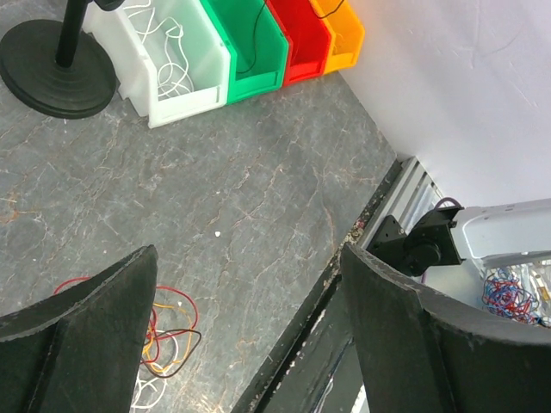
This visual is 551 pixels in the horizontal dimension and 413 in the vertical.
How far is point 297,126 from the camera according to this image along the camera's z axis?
24.31 inches

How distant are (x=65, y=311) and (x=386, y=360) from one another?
82mm

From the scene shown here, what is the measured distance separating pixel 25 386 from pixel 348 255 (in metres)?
0.109

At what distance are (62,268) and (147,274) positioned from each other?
26.0cm

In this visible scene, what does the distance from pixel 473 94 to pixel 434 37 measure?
0.128 meters

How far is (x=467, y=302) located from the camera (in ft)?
2.536

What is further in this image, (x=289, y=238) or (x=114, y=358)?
(x=289, y=238)

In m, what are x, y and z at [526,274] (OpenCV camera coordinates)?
(0.559, 0.151, 0.856)

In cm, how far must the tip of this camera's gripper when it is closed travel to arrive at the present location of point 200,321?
29.0

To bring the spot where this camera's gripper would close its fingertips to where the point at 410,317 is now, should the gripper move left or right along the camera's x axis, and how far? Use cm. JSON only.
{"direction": "right", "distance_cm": 4.2}

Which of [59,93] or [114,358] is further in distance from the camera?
[59,93]

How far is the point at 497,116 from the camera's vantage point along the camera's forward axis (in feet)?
2.318

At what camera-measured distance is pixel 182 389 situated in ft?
1.225

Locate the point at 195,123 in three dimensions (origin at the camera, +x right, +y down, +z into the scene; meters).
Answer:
(-0.108, -0.111, 0.489)

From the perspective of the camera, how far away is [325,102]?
2.267 ft

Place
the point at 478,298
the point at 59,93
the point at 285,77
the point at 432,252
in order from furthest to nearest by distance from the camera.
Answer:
the point at 478,298
the point at 285,77
the point at 432,252
the point at 59,93

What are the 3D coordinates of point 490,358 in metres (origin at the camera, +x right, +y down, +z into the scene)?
(0.033, 0.023, 0.059)

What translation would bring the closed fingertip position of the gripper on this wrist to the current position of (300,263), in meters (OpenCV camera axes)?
(0.045, 0.061, 0.379)

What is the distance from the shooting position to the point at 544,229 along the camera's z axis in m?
0.447

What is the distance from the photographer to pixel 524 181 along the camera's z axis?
74.9 cm

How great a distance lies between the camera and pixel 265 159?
1.799 feet

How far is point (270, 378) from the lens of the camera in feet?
1.459

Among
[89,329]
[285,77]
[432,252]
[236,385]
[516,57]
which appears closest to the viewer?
[89,329]

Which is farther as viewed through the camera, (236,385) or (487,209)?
(487,209)

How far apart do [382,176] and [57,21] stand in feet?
1.902

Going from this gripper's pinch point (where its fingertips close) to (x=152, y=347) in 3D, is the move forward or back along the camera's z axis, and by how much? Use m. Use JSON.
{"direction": "forward", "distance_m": 0.218}

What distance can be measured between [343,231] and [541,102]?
16.38 inches
